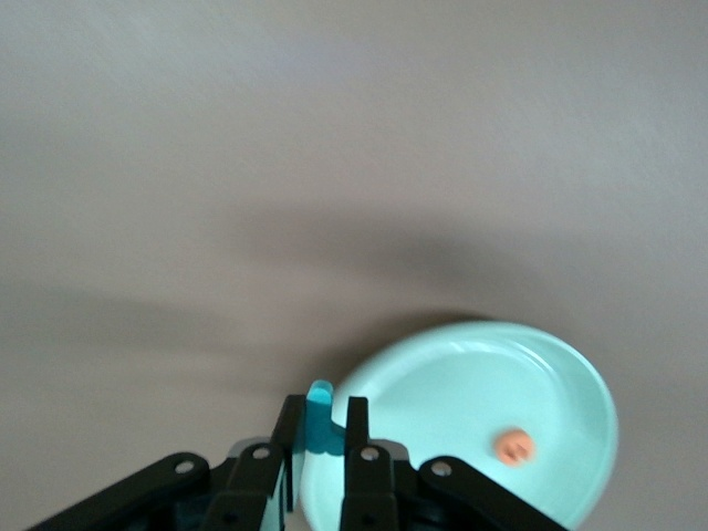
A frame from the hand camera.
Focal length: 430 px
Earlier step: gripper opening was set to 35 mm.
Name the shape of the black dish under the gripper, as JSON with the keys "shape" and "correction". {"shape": "round", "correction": "The dish is light turquoise, not black."}
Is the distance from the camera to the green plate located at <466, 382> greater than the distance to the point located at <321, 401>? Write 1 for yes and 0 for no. 1
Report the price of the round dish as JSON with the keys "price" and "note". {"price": null, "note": "The photo can't show what the dish cost."}
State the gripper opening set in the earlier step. 35 mm
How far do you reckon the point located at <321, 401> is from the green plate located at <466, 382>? 14.2 cm.
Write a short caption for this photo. A black gripper works beside a dish on a plain, pale surface.
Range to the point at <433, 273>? 24.8 cm.
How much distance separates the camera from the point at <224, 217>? 22.4 cm.
